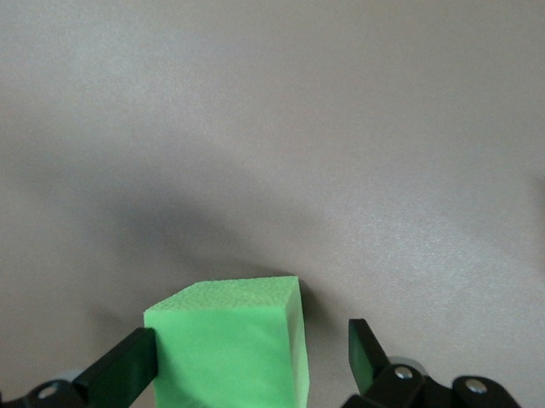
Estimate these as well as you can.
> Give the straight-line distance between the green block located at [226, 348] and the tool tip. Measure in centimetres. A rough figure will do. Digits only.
3
